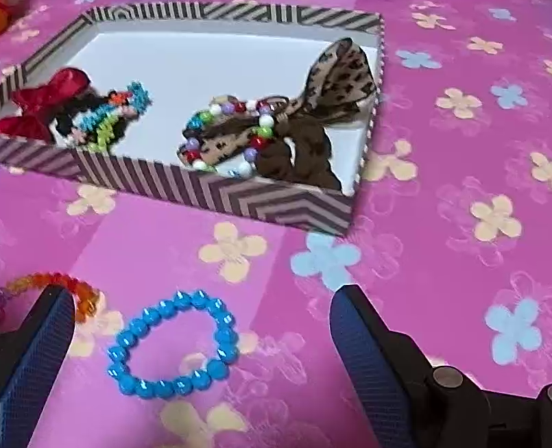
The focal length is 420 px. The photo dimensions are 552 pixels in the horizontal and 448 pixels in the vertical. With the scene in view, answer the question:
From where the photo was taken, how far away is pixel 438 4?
0.443 meters

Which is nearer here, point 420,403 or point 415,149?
point 420,403

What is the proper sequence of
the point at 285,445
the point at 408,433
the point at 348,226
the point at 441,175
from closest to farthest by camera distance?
the point at 408,433 < the point at 285,445 < the point at 348,226 < the point at 441,175

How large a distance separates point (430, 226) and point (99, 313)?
7.72 inches

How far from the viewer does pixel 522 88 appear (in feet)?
1.083

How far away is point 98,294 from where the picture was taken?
0.729 feet

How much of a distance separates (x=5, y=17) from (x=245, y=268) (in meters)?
0.584

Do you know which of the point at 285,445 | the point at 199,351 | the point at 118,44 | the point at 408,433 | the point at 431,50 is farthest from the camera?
the point at 118,44

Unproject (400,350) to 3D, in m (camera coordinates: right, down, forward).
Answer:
(0.028, 0.028, 0.089)

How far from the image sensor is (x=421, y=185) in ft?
0.864

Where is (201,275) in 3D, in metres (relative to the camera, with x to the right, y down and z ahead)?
(-0.040, 0.029, 0.230)

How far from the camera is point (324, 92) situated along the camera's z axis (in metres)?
0.274

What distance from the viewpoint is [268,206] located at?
0.775 feet

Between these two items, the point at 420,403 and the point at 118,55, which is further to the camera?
the point at 118,55

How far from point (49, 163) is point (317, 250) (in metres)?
0.196

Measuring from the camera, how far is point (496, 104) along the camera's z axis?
0.316 m

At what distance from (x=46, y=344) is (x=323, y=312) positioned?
14.9 cm

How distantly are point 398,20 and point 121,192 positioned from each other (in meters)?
0.349

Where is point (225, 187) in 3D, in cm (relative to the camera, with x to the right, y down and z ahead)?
(-2.8, -2.0, 23.2)

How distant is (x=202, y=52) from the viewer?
0.377 metres

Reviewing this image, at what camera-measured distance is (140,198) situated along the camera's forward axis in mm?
267

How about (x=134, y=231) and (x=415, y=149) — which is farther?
(x=415, y=149)

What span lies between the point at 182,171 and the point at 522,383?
0.218 meters
